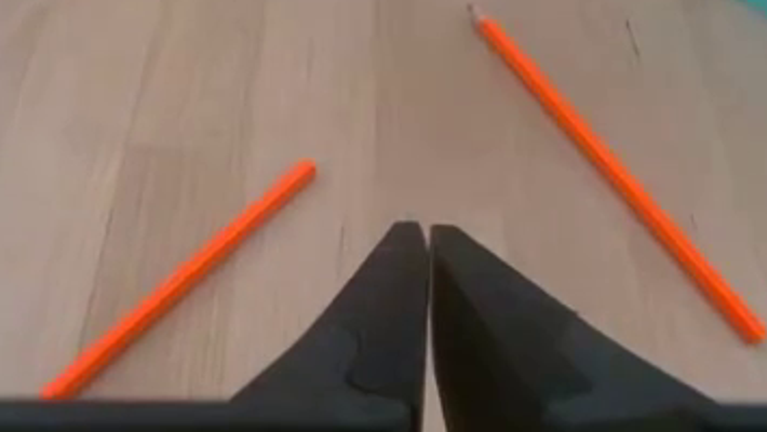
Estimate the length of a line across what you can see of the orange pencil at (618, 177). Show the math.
Physical span ≈ 17.3 cm
Endpoints: (469, 7), (761, 340)
Span in the image = √((761 − 469)² + (340 − 7)²) = 443 px
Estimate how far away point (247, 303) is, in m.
0.235
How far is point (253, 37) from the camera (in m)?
0.301
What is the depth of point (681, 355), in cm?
23.1
